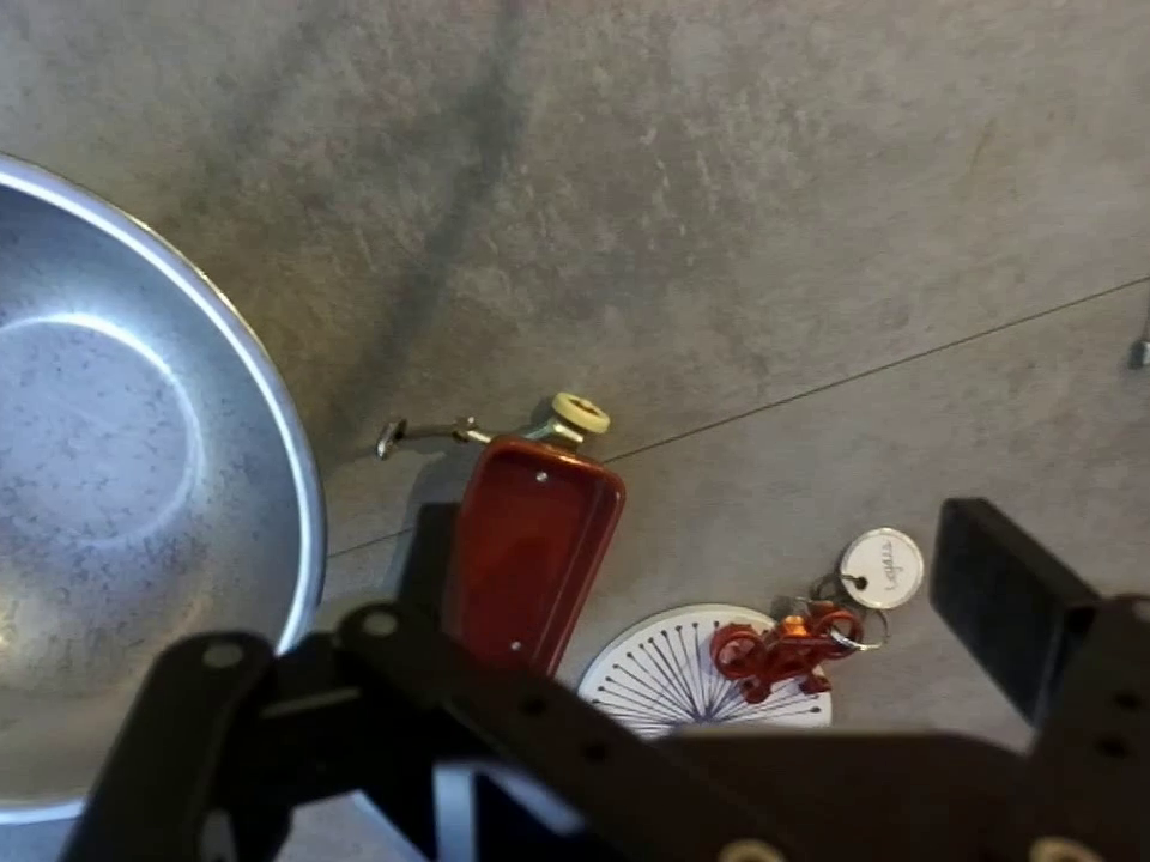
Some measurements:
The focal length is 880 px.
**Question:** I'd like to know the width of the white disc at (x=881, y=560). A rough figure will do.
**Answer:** 3 centimeters

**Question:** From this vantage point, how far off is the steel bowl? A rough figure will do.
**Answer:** 31 centimeters

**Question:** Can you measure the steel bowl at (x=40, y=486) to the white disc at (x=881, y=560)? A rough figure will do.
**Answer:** 31 centimeters

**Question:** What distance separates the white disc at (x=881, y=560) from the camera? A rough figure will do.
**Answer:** 34 centimeters

